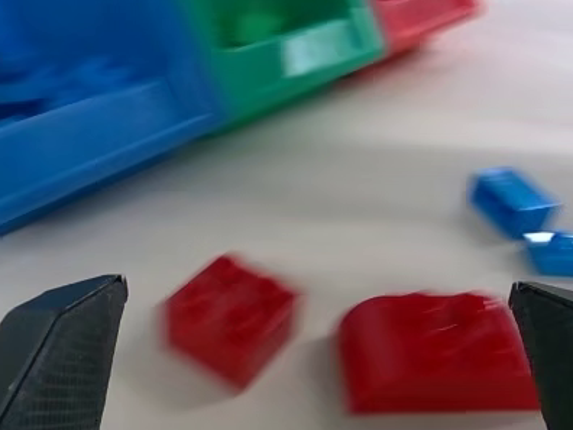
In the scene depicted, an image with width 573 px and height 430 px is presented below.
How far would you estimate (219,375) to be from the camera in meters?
0.163

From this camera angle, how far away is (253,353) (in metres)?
0.157

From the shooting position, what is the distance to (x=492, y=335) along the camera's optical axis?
157 millimetres

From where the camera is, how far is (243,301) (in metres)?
0.168

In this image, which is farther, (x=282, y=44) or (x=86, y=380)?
(x=282, y=44)

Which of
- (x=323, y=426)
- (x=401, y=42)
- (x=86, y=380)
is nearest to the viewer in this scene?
(x=86, y=380)

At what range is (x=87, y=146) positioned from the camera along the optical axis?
198mm

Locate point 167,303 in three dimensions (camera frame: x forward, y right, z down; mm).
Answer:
(169, -36, 26)

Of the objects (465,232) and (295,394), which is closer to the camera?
(295,394)

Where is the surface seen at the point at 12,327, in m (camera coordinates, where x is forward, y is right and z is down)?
(0.073, -0.036, 0.015)

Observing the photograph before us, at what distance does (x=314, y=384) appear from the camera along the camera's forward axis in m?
0.164

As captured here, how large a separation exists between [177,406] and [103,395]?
0.235 feet

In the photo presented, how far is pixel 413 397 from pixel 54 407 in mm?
109

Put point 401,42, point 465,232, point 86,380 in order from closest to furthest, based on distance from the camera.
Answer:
point 86,380 → point 465,232 → point 401,42

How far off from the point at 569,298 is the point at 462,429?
83mm

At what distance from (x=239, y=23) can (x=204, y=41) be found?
0.112 meters

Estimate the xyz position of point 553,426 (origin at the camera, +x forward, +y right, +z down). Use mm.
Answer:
(87, 42, 33)

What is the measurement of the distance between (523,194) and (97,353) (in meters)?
0.202

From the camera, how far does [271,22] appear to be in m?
0.336

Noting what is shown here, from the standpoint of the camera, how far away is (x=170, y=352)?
0.170 metres

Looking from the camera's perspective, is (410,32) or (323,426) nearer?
(323,426)

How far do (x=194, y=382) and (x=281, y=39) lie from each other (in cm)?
16.7

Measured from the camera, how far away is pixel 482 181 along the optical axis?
9.78 inches
